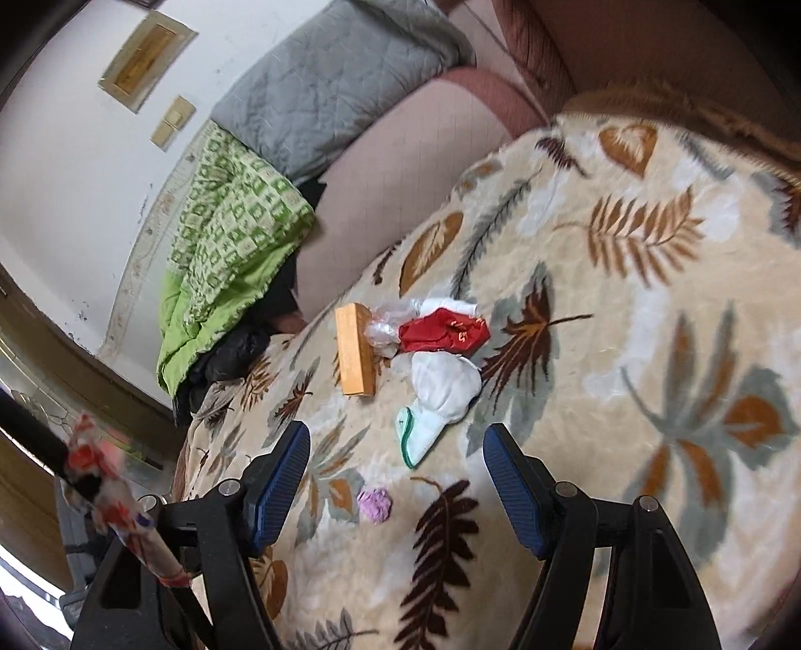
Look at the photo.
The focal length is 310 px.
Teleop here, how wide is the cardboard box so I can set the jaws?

3.7 centimeters

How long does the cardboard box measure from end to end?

10.2 centimeters

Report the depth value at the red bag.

30.0 centimeters

